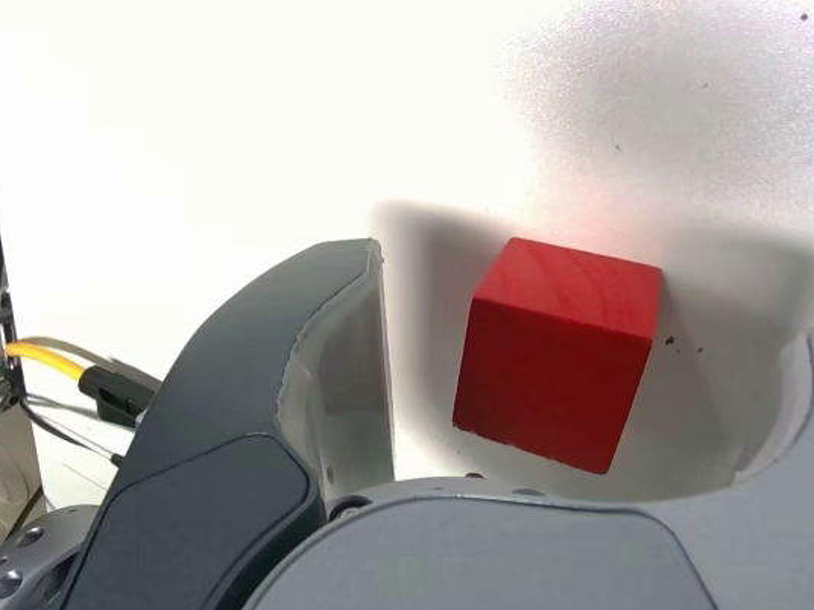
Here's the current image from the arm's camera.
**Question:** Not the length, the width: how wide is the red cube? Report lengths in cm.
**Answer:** Looks like 4.0 cm.

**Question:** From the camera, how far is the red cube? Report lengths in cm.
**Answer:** Its depth is about 13.4 cm.

